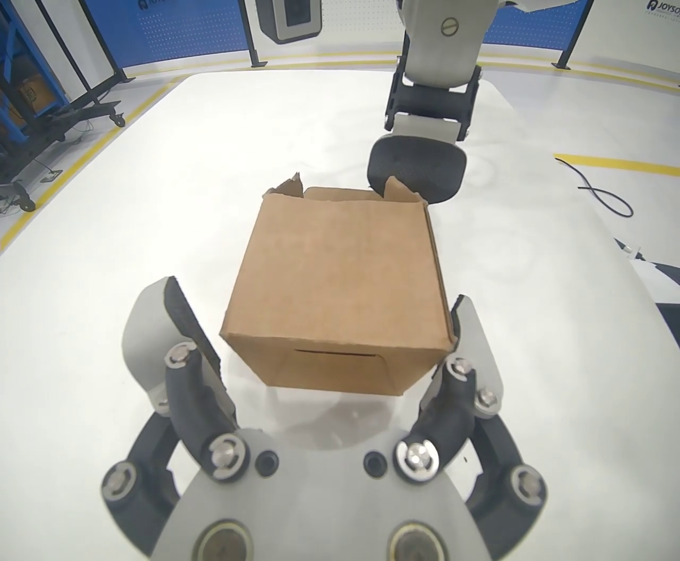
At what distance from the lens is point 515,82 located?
193.9 cm

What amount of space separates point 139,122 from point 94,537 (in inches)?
19.40

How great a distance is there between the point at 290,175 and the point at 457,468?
287mm

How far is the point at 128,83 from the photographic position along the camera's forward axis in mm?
2490

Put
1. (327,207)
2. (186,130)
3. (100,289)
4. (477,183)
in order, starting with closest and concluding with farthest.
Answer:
(327,207)
(100,289)
(477,183)
(186,130)

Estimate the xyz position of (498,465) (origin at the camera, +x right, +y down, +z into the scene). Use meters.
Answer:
(0.047, 0.049, 0.065)

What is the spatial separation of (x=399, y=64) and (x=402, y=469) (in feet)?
0.63

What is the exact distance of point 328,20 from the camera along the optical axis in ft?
6.91

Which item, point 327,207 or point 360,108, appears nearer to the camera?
point 327,207

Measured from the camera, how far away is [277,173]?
0.28 metres

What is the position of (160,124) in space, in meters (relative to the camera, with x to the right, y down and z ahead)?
(-0.246, -0.242, 0.366)

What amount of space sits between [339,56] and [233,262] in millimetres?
3083

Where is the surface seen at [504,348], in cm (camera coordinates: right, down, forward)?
(11.9, 4.2, 16.3)

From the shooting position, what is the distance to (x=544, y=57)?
2.21 m

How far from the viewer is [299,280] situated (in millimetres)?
95

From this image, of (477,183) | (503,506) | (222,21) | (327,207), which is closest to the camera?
(503,506)

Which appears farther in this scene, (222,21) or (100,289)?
(222,21)

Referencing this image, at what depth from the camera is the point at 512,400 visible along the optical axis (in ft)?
0.47

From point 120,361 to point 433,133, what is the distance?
9.84 inches

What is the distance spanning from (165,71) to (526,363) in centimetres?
376.1

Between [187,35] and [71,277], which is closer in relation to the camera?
[71,277]

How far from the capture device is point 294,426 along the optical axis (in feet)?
0.46

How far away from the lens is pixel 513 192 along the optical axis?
25.9cm
